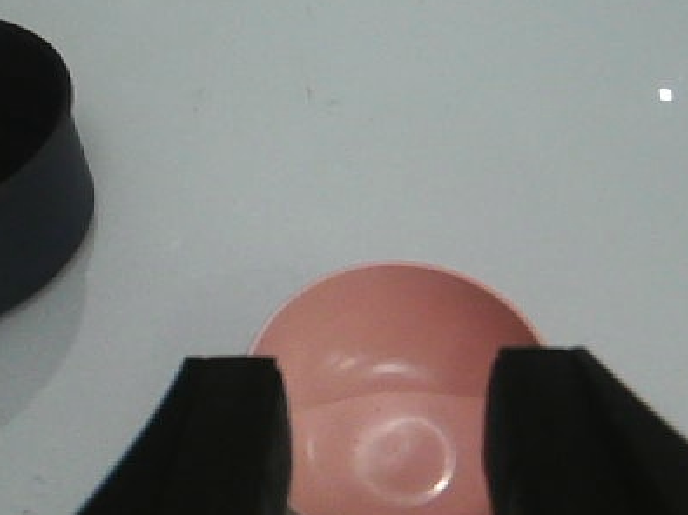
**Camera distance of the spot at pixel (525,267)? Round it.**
48 centimetres

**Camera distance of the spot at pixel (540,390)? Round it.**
10 centimetres

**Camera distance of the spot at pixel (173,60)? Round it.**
61 centimetres

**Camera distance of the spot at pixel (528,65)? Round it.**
60 centimetres

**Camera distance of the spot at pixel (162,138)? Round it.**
55 centimetres

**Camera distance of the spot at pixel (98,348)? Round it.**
44 centimetres

